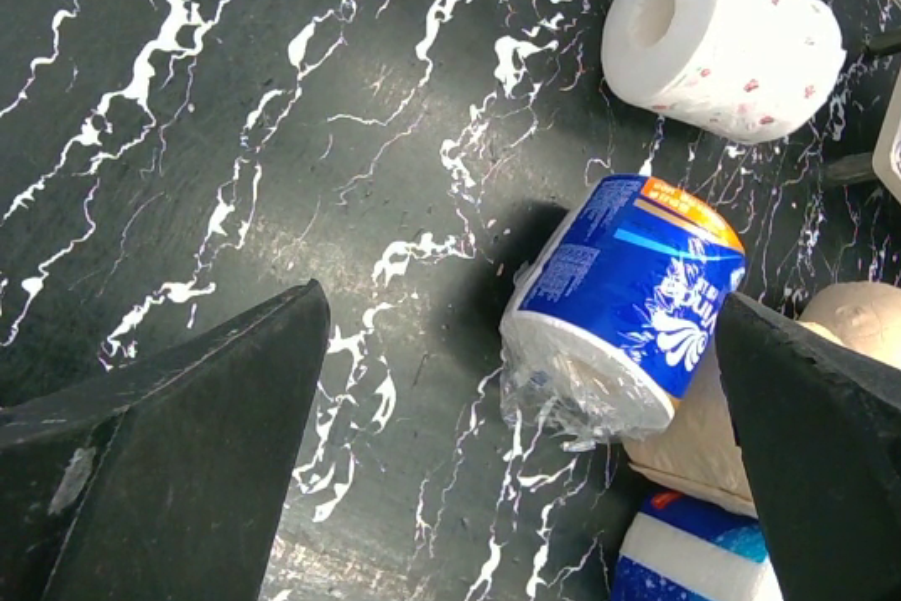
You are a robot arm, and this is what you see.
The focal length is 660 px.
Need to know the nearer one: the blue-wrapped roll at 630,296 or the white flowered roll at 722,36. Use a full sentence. Of the blue-wrapped roll at 630,296 and the white flowered roll at 722,36, the shallower in depth is the blue-wrapped roll.
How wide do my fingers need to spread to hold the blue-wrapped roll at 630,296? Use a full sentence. The breadth of the blue-wrapped roll at 630,296 is about 10.2 centimeters.
